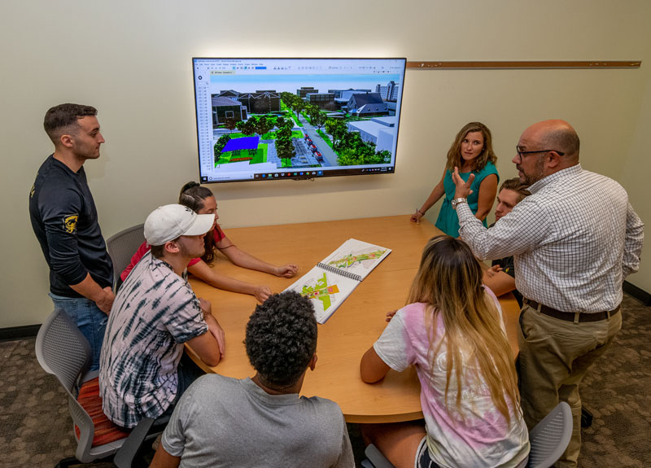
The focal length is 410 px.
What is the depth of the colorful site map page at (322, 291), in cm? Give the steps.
Opposite edges: (359, 280), (317, 322)
Actual size ≈ 30.0 cm
Apparent size = √((359 - 317)² + (322 - 280)²) = 59 px
Distance from the camera = focal length × actual size / apparent size = 410 × 30.0 / 59 = 208.5 cm
